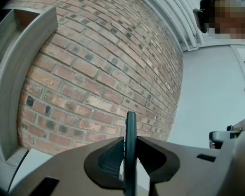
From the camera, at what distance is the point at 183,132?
653mm

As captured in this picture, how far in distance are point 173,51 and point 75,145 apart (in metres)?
1.367

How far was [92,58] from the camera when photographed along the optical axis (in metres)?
0.298

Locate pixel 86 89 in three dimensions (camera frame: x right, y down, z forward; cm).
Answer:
(-16.1, -3.7, 29.8)

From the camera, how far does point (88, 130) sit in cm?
30.4

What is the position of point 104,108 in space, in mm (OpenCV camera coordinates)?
(-90, 51, 341)

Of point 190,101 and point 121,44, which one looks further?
point 190,101

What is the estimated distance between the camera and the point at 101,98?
33.2 centimetres

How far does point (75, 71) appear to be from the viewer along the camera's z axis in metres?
0.270

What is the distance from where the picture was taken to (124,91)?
1.284ft

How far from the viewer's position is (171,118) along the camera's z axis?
749 mm

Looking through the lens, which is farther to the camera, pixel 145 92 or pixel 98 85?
pixel 145 92

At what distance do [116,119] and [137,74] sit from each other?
0.311 metres

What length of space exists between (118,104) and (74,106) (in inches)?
8.50

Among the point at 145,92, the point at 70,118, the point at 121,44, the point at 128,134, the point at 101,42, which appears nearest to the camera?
the point at 128,134

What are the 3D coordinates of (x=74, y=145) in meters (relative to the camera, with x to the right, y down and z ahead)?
(-0.243, 0.228, 0.266)

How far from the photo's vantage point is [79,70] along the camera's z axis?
0.911 ft

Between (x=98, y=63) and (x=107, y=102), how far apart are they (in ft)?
0.650

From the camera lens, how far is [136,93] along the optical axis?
43.5 cm

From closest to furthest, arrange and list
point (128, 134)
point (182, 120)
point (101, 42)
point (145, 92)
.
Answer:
1. point (128, 134)
2. point (101, 42)
3. point (145, 92)
4. point (182, 120)

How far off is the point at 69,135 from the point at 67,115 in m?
0.095

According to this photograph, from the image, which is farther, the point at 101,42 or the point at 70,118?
the point at 101,42

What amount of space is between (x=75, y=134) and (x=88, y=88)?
0.225m
